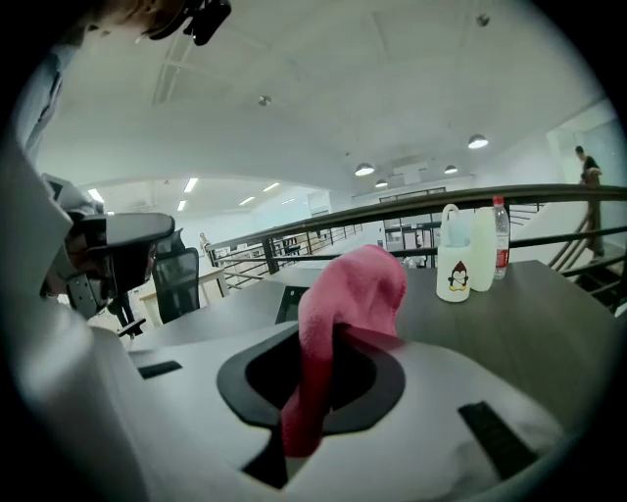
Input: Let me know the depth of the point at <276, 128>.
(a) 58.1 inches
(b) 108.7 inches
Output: (b)
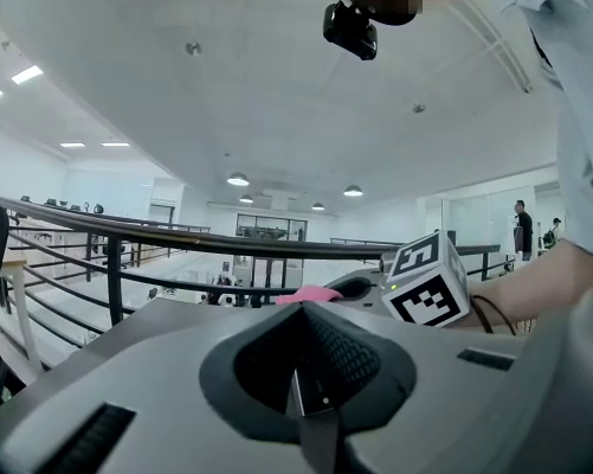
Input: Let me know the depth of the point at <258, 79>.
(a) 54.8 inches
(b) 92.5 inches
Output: (b)
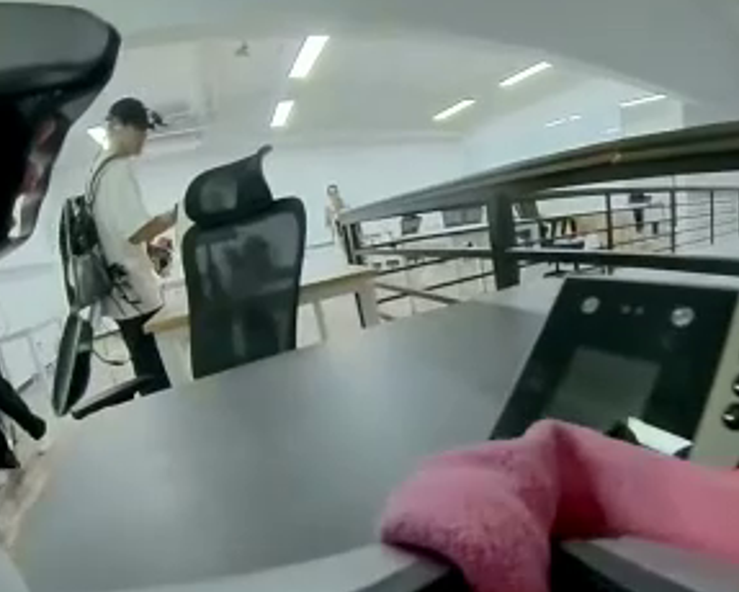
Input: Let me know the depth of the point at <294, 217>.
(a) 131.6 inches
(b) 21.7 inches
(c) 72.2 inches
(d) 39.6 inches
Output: (d)
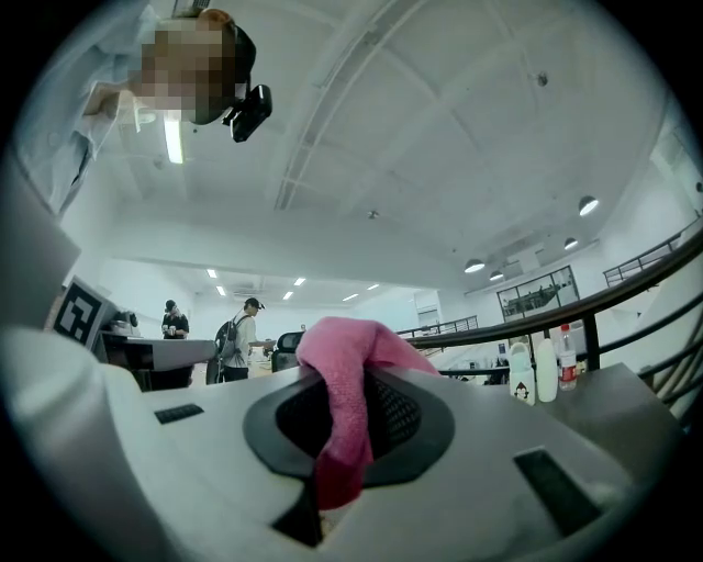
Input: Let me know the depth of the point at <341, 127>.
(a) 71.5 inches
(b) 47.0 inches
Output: (a)
